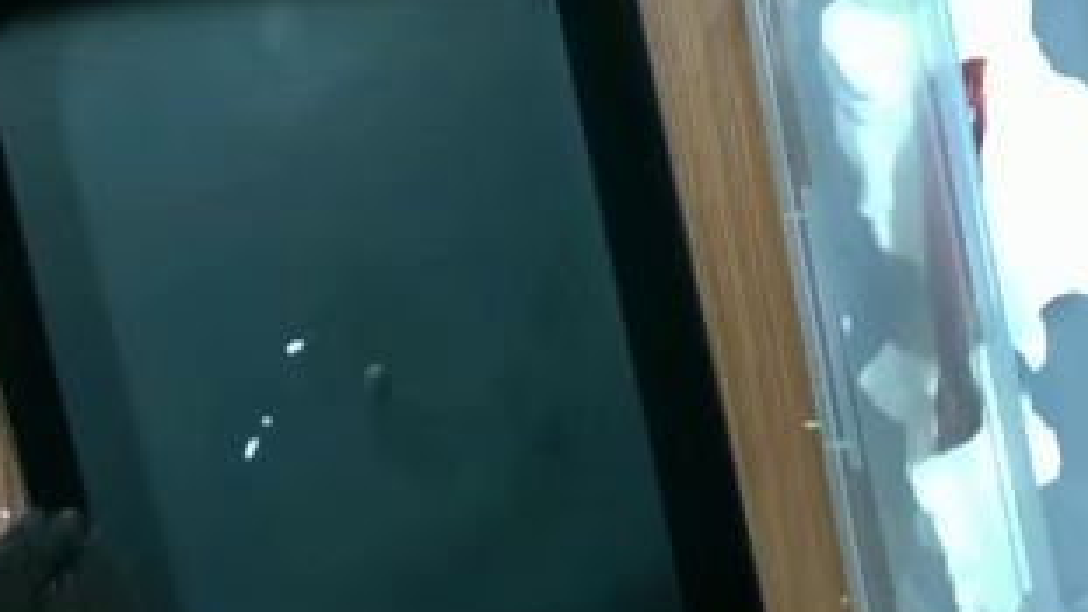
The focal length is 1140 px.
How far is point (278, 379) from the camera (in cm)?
33.4
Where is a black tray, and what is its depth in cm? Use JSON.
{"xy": [295, 117], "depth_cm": 33.9}
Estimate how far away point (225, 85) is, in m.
0.33
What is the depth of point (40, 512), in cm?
29.8
